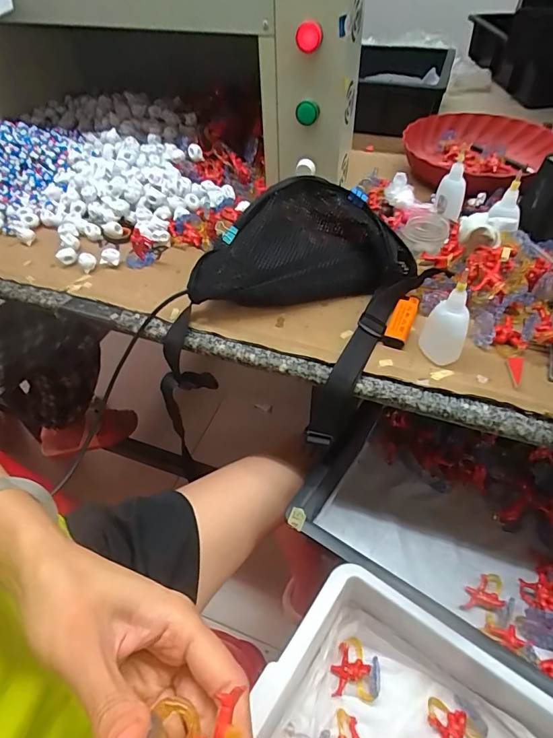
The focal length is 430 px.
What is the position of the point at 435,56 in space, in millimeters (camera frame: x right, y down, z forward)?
(380, -746, 1026)

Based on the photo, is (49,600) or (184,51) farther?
(184,51)

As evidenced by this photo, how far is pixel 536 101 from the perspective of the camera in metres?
1.100

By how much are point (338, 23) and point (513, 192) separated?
0.998ft

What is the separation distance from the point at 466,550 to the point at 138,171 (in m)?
0.729

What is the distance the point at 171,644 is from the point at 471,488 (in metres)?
0.525

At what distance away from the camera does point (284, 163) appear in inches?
25.96

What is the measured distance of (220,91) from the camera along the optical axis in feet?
2.745

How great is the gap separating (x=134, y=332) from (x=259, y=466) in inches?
9.42

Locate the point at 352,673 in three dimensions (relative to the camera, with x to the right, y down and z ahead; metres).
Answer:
(0.083, 0.332, 0.471)

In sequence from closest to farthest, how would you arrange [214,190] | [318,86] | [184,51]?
[318,86] < [214,190] < [184,51]

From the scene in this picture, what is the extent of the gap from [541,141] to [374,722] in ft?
2.909

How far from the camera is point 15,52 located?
0.894m

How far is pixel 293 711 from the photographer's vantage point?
45.5cm

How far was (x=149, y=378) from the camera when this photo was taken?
5.274 feet

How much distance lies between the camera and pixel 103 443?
1.126 metres

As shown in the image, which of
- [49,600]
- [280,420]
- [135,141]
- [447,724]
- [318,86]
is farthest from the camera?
[280,420]

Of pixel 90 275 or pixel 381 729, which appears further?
pixel 90 275

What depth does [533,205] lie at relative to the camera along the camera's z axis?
566mm

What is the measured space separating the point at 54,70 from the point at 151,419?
1110mm

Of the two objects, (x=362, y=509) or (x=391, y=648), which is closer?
(x=391, y=648)

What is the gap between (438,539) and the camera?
57.3 centimetres

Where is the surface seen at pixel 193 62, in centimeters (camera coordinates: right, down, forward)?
(-16.5, -60.9, 85.5)
